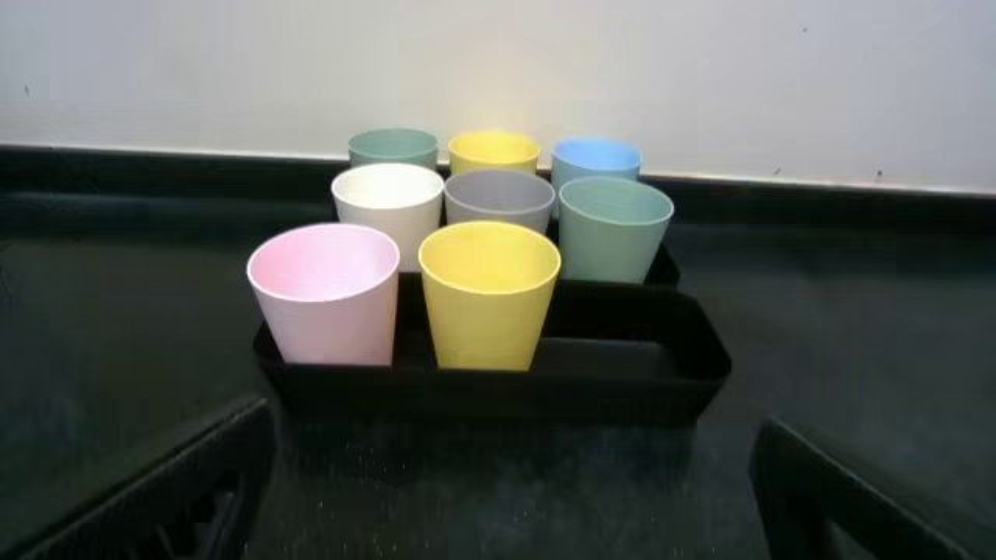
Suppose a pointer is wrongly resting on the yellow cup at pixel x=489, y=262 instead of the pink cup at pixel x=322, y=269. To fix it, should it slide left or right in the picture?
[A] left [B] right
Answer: A
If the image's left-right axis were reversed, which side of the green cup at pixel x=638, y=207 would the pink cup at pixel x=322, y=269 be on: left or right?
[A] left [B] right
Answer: B
